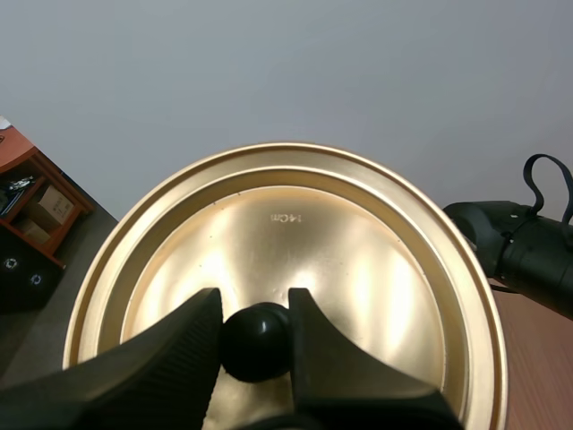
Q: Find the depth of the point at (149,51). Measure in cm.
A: 37.4 cm
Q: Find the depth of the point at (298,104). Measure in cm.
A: 40.7 cm
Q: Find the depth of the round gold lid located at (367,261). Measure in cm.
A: 14.2 cm
